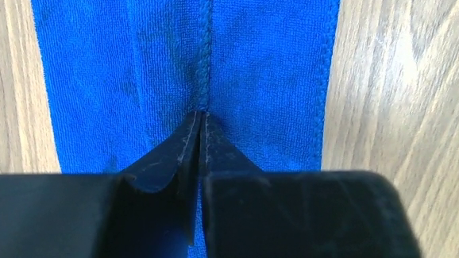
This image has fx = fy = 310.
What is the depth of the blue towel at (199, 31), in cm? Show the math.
True size ≈ 14.2 cm
Endpoints: (36, 31), (333, 31)
Size in the image = 333 - 36 = 297 px
Depth = focal length × true size / size in the image = 310 × 14.2 / 297 = 14.8 cm
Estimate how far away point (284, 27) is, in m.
0.13
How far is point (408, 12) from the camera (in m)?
0.12
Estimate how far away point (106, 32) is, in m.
0.15
